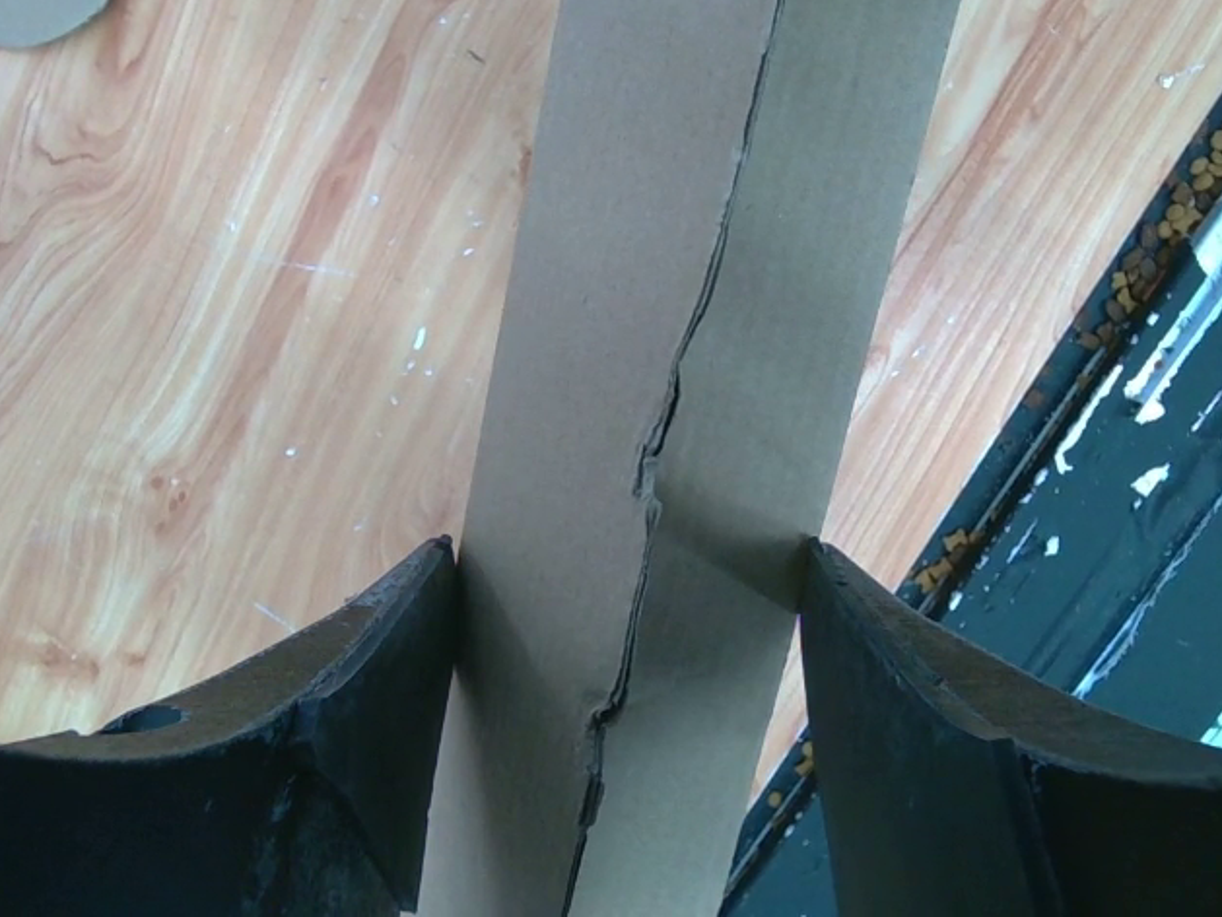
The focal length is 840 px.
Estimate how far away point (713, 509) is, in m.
0.122
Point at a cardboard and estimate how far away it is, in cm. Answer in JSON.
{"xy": [737, 92], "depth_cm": 10.5}
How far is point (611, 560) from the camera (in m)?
0.111
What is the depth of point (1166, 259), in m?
0.321
